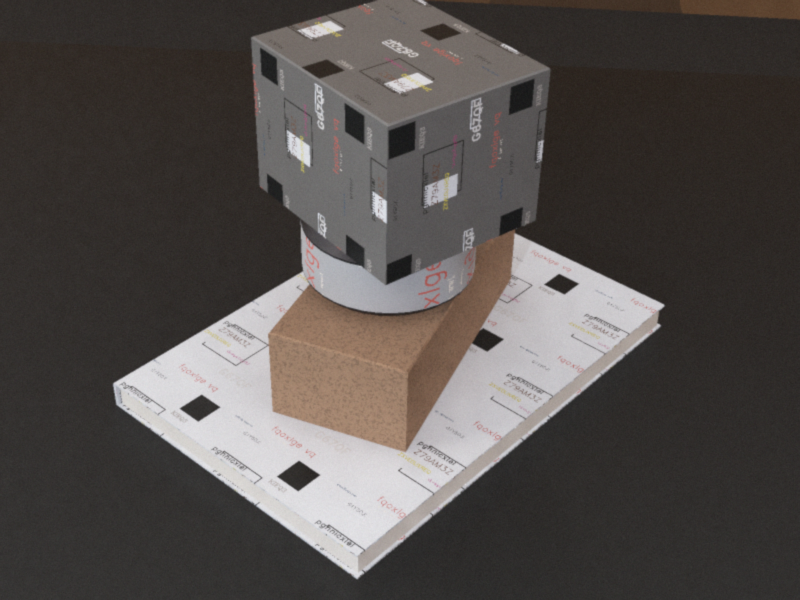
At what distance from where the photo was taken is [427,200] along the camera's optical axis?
53.0 centimetres

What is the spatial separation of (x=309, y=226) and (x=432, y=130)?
9.7 centimetres

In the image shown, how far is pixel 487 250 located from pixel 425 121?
5.36 inches

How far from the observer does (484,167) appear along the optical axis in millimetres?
542

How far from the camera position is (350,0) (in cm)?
275.3

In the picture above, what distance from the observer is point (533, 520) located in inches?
22.28

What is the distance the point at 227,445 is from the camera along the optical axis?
1.904 ft

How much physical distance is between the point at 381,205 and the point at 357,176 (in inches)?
0.71

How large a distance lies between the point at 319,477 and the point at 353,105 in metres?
0.172

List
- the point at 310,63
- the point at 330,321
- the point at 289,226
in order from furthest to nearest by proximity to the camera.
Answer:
the point at 289,226 > the point at 330,321 > the point at 310,63

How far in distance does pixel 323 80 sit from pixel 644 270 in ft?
0.921

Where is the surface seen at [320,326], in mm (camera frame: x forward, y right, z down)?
(574, -37, 12)

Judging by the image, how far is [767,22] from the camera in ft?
8.850

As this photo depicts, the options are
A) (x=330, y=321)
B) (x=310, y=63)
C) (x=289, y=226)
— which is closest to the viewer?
(x=310, y=63)

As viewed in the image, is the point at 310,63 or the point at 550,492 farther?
the point at 550,492

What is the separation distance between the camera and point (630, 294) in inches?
26.88

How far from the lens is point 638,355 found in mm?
664

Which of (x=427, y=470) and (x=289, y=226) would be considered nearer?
(x=427, y=470)

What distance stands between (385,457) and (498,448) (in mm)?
57

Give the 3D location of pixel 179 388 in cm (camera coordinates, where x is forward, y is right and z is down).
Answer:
(61.3, -11.0, 4.4)

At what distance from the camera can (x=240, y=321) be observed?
2.156 ft

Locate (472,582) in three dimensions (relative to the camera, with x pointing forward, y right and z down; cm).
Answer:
(53.6, 3.2, 12.3)

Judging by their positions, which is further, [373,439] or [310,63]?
[373,439]
